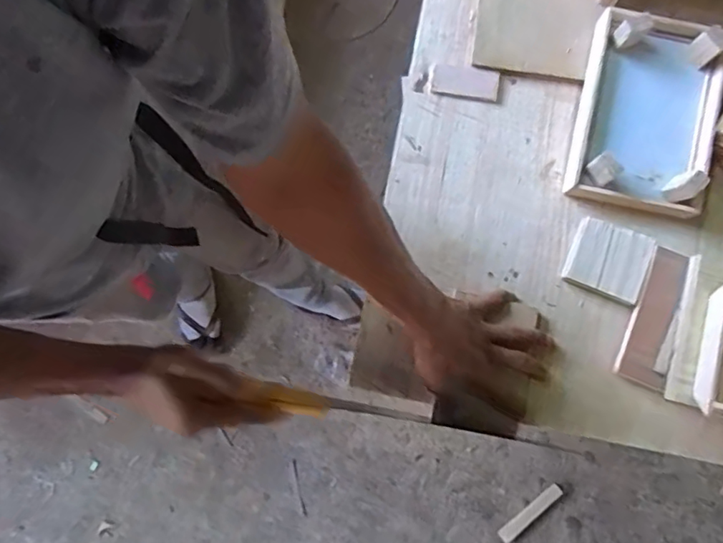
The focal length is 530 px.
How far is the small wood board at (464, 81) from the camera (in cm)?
63.6
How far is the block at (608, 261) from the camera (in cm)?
59.3
